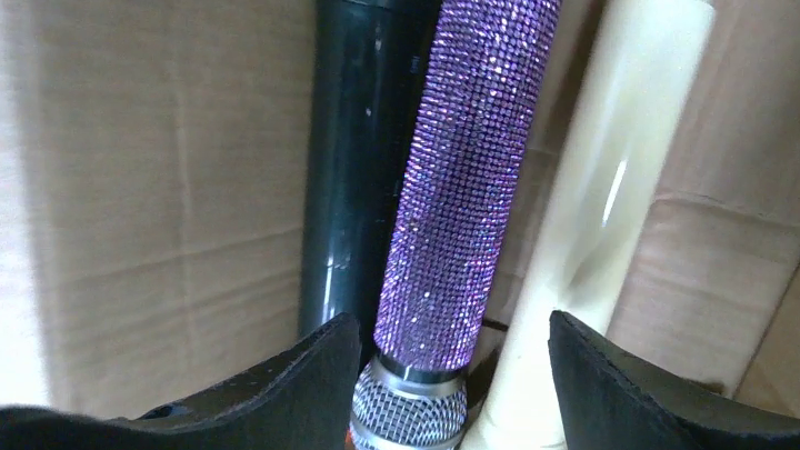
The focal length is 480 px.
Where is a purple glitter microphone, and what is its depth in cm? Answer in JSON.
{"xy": [491, 32], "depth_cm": 14.3}
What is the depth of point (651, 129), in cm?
14.6
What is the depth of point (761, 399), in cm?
17.8
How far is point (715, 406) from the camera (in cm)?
7.9
